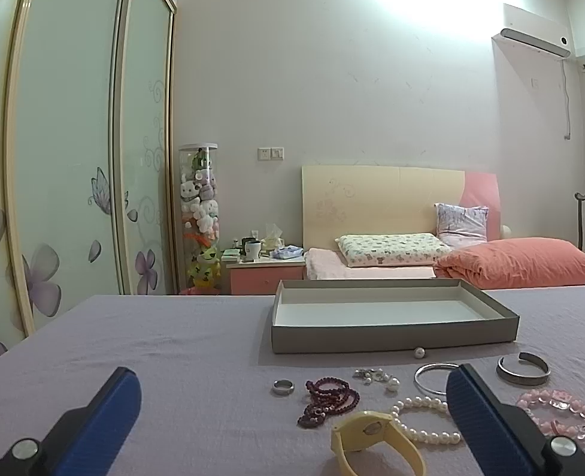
distance camera to the yellow watch at <378, 459> (m) = 0.23
the box at <393, 336> depth (m) = 0.41
farther of the point at <579, 129> and the point at <150, 422> = point at <579, 129>
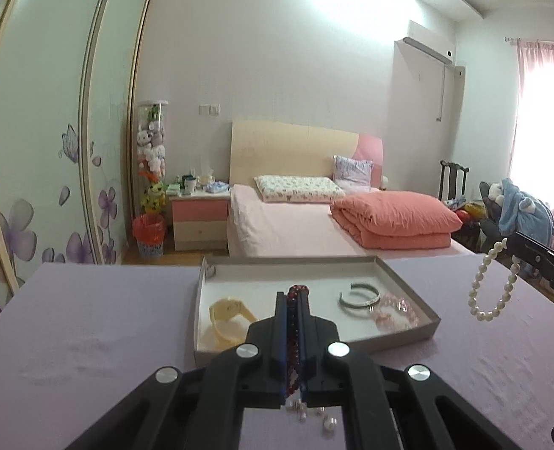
distance camera to the lavender tablecloth at <81, 320> (m) = 0.28
the silver cuff at <361, 301> depth (m) = 0.39
farther of the point at <278, 426> and the point at <397, 321> = point at <397, 321>
